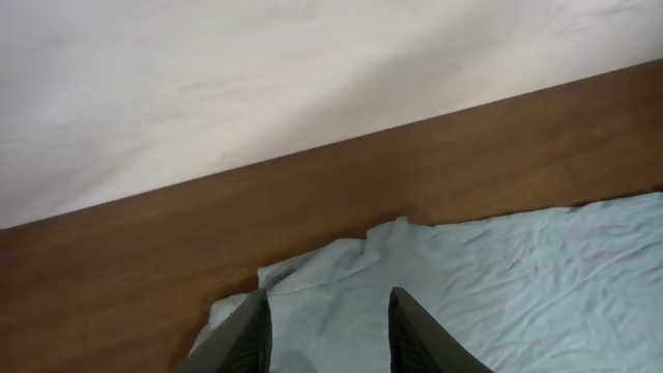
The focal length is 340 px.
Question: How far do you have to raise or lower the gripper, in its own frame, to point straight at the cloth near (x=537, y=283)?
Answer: Down: 0.190 metres

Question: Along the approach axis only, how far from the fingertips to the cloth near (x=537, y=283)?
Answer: About 0.219 metres

